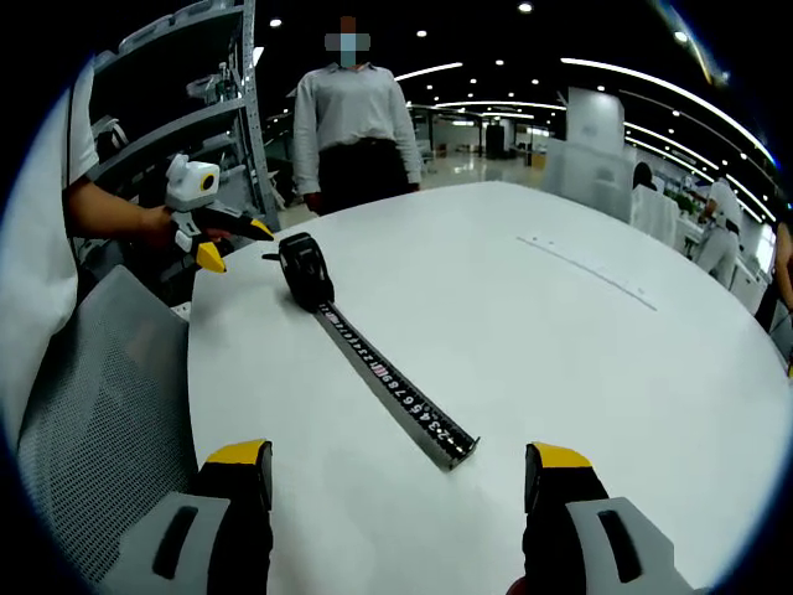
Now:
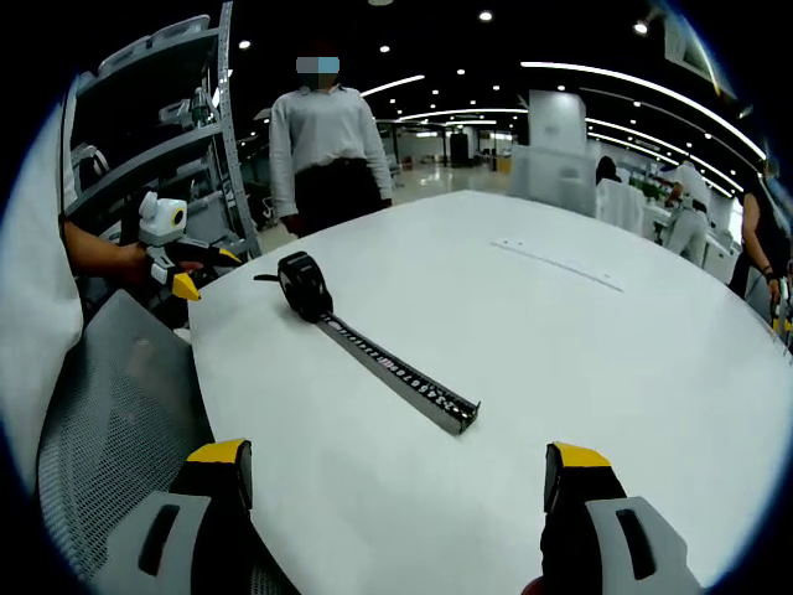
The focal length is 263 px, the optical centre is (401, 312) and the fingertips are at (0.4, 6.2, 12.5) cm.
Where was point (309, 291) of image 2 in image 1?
[306, 278]
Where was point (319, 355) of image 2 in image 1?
[313, 345]
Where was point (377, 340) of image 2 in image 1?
[374, 339]
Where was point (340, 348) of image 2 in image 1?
[334, 344]
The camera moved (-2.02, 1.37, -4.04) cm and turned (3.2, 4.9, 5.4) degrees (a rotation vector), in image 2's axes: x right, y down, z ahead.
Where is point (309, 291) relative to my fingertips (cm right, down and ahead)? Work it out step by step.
In image 1: (306, 278)
Lens distortion: small
Without the rotation = (306, 278) rotated by (-3.2, -4.9, -5.4) degrees = (278, 302)
Parallax in x = 278 - 309 = -31 px
Pixels from centre = 278 - 401 = -123 px
Depth = (focal length × move right - pixels from centre × move ahead) / parallax = (263 × (-2.02) - (-123) × (-4.04)) / (-31) = (-531.26 - 496.92) / (-31) = -1028.18 / (-31) = 33.2 cm
Right of the camera ≈ -12.2 cm
Down from the camera ≈ -2.7 cm
Offset = (right, down, depth) - fingertips = (-12.2, -2.7, 33.2) - (0.4, 6.2, 12.5) = (-12.6, -8.9, 20.7) cm
Would the fingertips close on that exact spot? no
